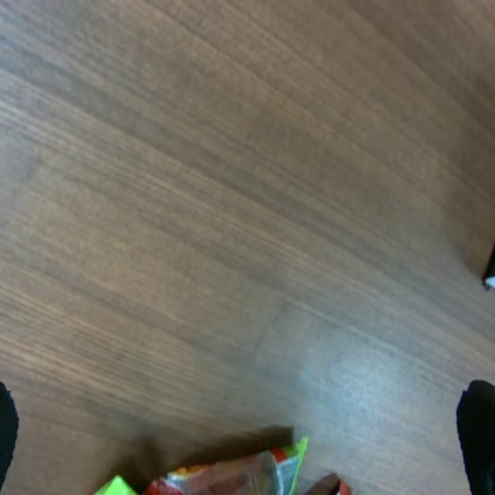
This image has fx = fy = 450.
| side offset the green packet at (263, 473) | 0.015 metres right |
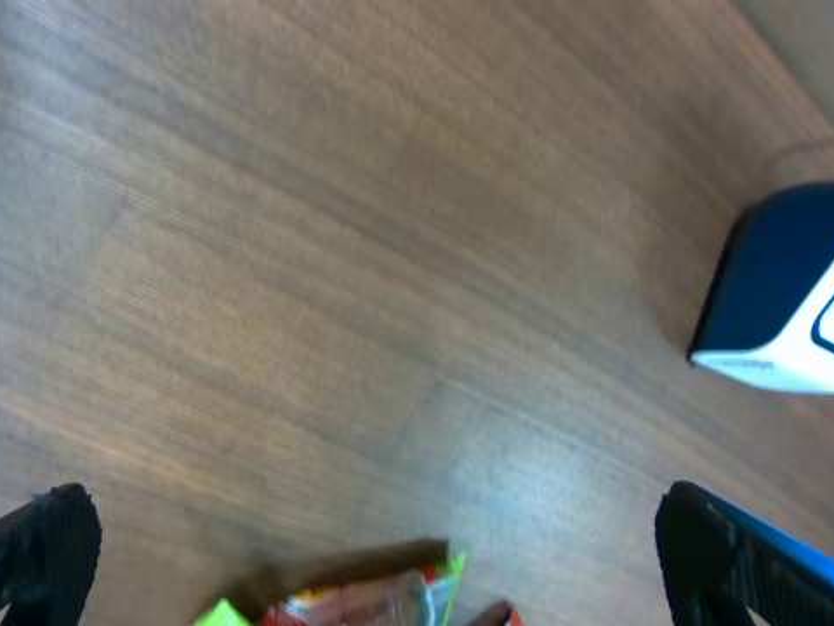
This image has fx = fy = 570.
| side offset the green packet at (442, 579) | 0.031 metres right |
